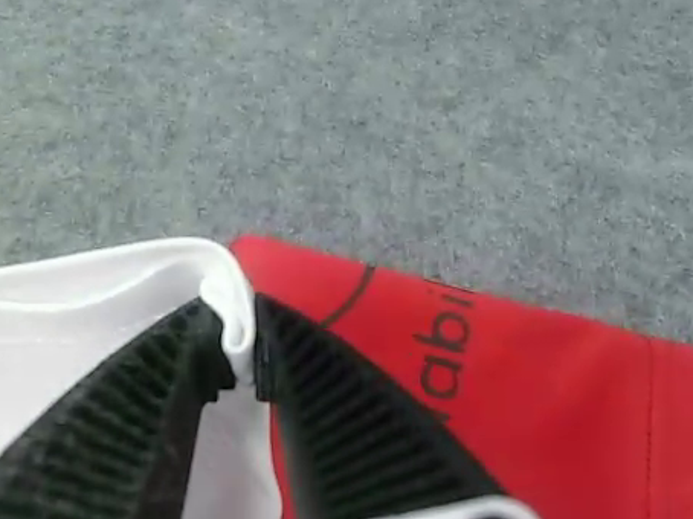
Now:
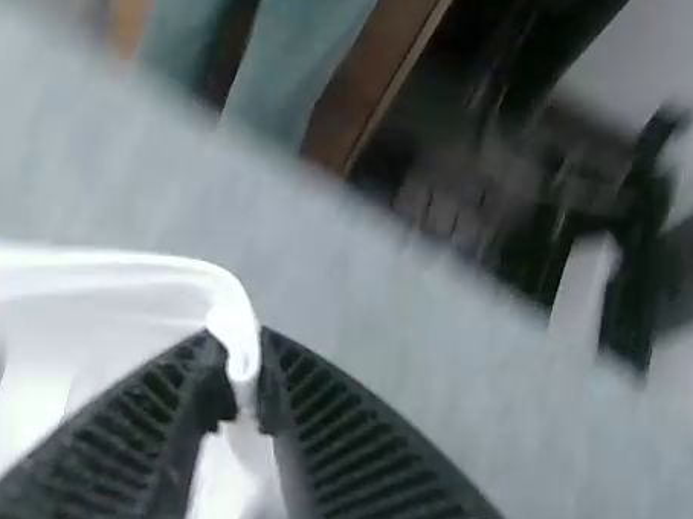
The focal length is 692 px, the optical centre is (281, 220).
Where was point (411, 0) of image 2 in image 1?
out of view
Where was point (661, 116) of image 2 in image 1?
out of view
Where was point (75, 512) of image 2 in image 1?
on the gripper
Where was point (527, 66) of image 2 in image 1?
out of view
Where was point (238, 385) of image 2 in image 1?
moved
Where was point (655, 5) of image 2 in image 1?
out of view
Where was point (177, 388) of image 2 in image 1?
on the gripper
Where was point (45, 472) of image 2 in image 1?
on the gripper
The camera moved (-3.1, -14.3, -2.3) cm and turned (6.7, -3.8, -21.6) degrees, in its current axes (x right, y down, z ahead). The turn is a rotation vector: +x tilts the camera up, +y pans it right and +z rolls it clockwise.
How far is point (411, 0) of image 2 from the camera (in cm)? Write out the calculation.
Match in image 1: out of view, so can't triangulate
Estimated depth ≈ 103.2 cm
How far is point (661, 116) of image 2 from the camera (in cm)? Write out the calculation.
Match in image 1: out of view, so can't triangulate
Estimated depth ≈ 134.3 cm
